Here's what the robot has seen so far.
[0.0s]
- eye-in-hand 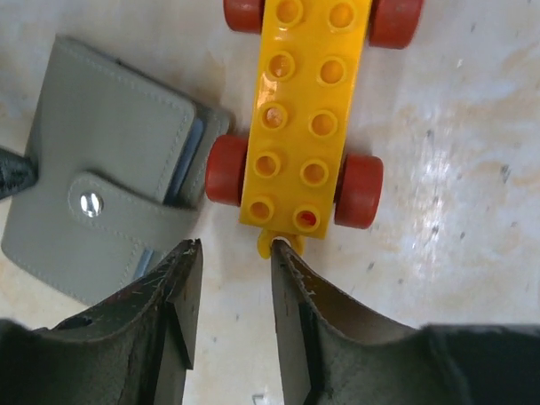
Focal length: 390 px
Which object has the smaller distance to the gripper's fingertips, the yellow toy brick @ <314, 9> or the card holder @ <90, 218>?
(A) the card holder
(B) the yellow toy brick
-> (A)
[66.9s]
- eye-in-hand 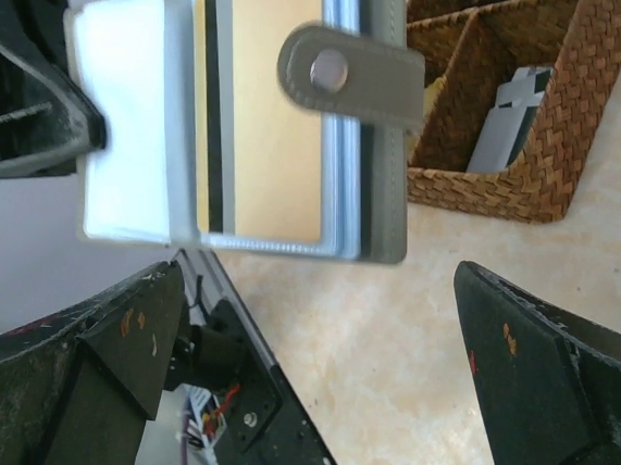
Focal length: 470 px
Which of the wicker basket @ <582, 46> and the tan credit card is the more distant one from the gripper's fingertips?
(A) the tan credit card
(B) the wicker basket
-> (B)
